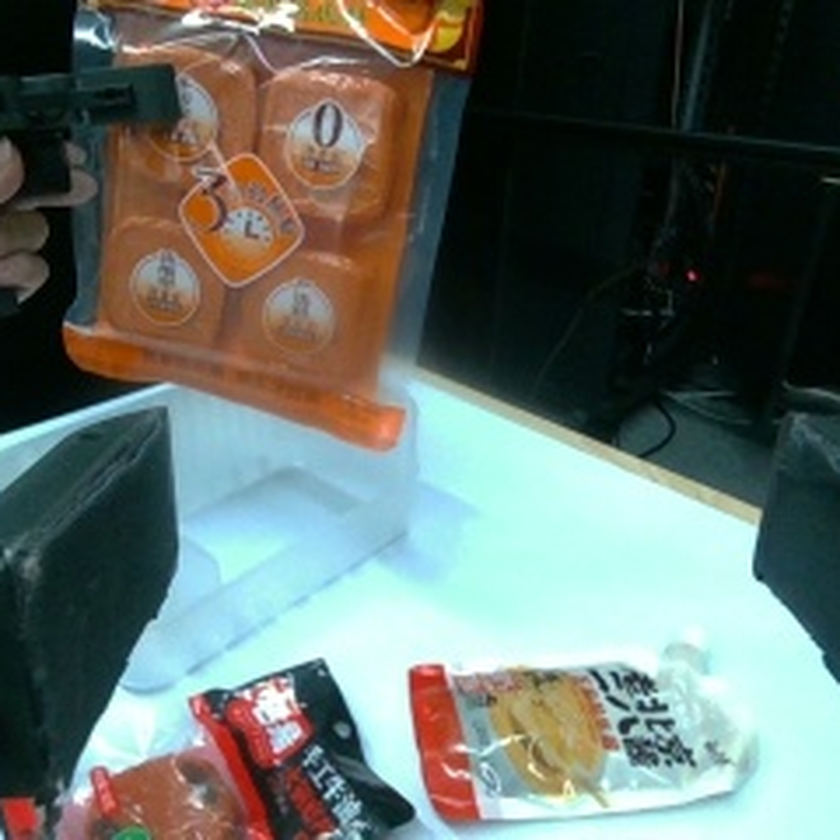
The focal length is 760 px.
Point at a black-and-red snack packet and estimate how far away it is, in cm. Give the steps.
Pixel: (274, 722)
Opposite edges: (244, 793), (355, 726)
Apparent size = sqrt((355 - 244)^2 + (793 - 726)^2) = 130 px
True size ≈ 5.7 cm
Distance from the camera = focal length * true size / apparent size = 760 * 5.7 / 130 = 33.3 cm
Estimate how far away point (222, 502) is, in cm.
54.7
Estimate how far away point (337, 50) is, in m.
0.334
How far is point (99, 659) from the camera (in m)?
0.078
